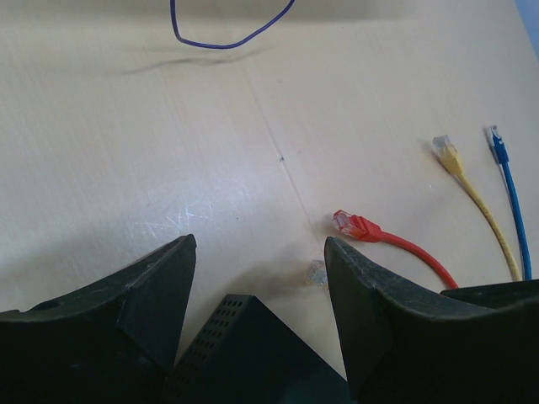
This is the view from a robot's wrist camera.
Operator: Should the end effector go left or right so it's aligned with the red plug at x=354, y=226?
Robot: right
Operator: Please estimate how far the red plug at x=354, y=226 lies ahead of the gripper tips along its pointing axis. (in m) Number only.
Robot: 0.033
